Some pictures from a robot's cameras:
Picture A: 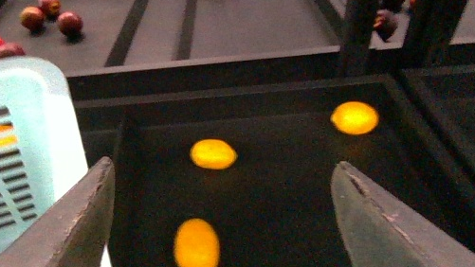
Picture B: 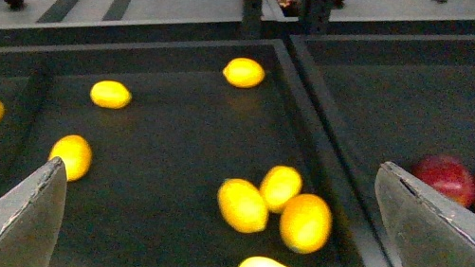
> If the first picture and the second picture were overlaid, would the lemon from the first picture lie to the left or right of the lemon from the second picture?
right
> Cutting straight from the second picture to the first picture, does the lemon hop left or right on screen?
right
